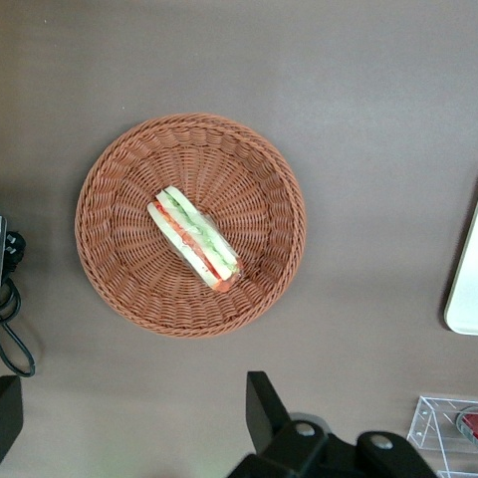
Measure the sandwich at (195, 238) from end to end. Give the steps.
Physical span ≈ 14.8 cm
Endpoints: (158, 194), (233, 282)
Apparent span = √((233 - 158)² + (282 - 194)²) = 116 px
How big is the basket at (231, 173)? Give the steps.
Physical span ≈ 29.3 cm
Endpoints: (75, 225), (305, 225)
Apparent span = 305 - 75 = 230 px
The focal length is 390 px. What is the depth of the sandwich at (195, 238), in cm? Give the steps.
Distance from the camera = focal length × physical span / apparent span = 390 × 14.8 / 116 = 49.8 cm
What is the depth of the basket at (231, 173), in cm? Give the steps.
Distance from the camera = focal length × physical span / apparent span = 390 × 29.3 / 230 = 49.7 cm
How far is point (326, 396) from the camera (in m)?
0.623
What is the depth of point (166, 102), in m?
0.509
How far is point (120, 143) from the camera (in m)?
0.465
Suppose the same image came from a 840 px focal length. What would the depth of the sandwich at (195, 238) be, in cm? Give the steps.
Distance from the camera = focal length × physical span / apparent span = 840 × 14.8 / 116 = 107.2 cm
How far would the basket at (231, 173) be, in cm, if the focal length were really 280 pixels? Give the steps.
Distance from the camera = focal length × physical span / apparent span = 280 × 29.3 / 230 = 35.7 cm
